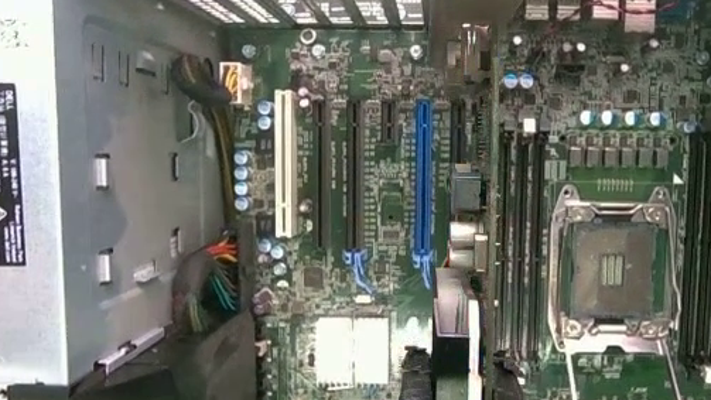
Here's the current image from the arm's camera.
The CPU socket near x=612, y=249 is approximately 0.077 m in width.
